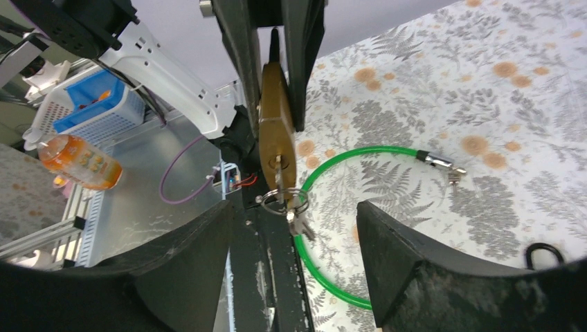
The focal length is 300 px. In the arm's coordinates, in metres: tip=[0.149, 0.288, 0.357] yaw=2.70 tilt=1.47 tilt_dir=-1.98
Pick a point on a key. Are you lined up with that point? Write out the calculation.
Key: at (280, 176)
Spot straight below the gripper: (294, 206)
Offset right in the picture ≈ -0.003 m
Offset up in the picture ≈ 0.009 m
Picture right, in the arm's axes = (cos(yaw), sin(yaw)) = (cos(2.70), sin(2.70)) = (-0.904, 0.427)
Picture up, in the arm's axes = (-sin(yaw), cos(yaw)) = (-0.427, -0.904)
Move = offset right · picture right + offset up · picture up = -0.003 · (-0.904, 0.427) + 0.009 · (-0.427, -0.904) = (-0.001, -0.009) m
Goal = tip + move = (0.149, 0.288) + (-0.001, -0.009) = (0.148, 0.279) m
Length of the move = √((-0.001)² + (-0.009)²) = 0.009 m
Lined up (within 0.02 m)? 0.009 < 0.02, so yes
